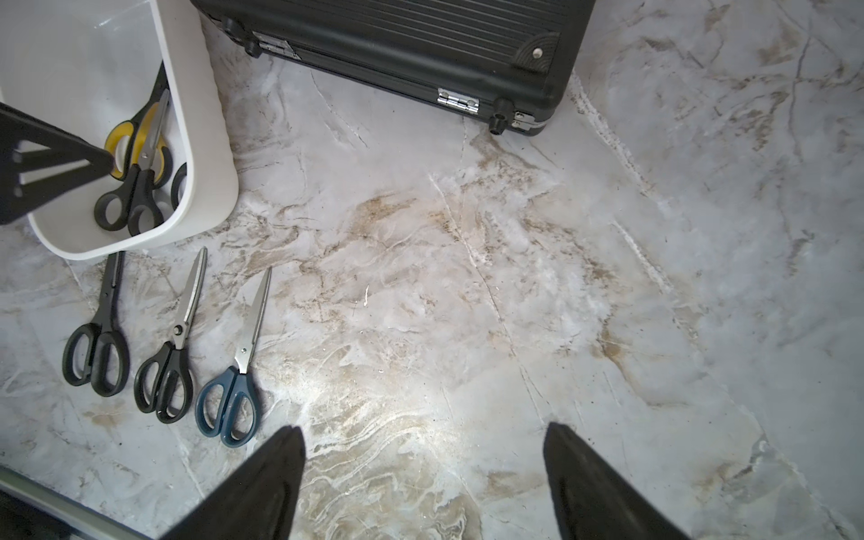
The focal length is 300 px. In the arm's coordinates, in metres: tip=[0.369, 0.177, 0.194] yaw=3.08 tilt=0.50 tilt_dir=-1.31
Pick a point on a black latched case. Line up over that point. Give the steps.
Black latched case: pixel (481, 59)
Going straight down, the gripper lands at: (460, 330)
Gap right in the image: about 0.016 m
Gap up in the image: about 0.181 m
Image right, in the arm's axes = (cos(yaw), sin(yaw)) = (cos(3.08), sin(3.08)) = (-0.998, 0.062)
Image up, in the arm's axes = (-sin(yaw), cos(yaw)) = (-0.062, -0.998)
Move = gap right * image right + gap up * image up = 0.016 * (-0.998, 0.062) + 0.181 * (-0.062, -0.998) = (-0.027, -0.180) m
Goal = tip + move = (0.369, 0.177) + (-0.027, -0.180) = (0.342, -0.003) m
Distance to move = sqrt((-0.027)^2 + (-0.180)^2) = 0.182 m
Lined up before the move (within 0.02 m)? 0.182 >= 0.02, so no
